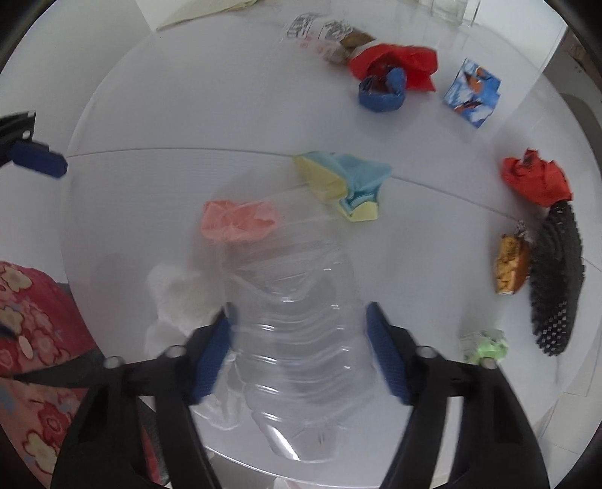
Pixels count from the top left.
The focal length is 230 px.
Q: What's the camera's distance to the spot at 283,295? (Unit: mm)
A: The spot at 283,295 is at a depth of 141 mm.
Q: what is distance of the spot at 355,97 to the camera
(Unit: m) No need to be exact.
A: The spot at 355,97 appears at a camera distance of 0.18 m.
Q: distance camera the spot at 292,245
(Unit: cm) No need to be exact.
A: The spot at 292,245 sits 15 cm from the camera.
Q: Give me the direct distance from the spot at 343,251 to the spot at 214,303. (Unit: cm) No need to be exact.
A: The spot at 343,251 and the spot at 214,303 sit about 9 cm from each other.
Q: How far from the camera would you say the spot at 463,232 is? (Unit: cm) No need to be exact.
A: The distance from the camera to the spot at 463,232 is 14 cm.
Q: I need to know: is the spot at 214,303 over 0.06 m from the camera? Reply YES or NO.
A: YES.
